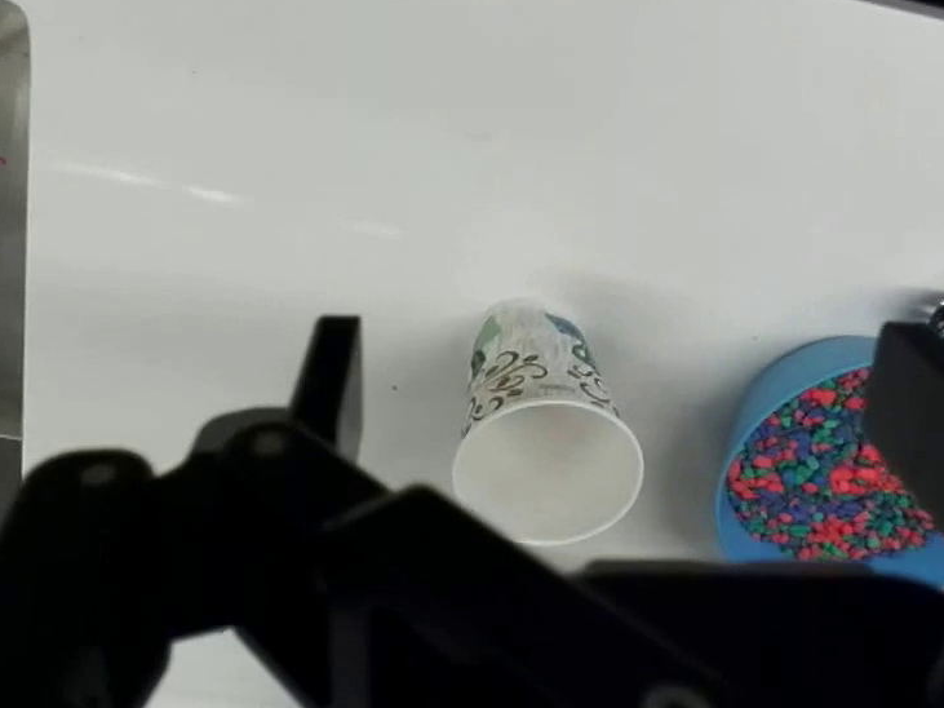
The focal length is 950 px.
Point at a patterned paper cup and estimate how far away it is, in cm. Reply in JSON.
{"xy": [552, 469], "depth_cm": 47.9}
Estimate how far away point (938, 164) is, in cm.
48.2
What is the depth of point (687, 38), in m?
0.451
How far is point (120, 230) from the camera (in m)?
0.503
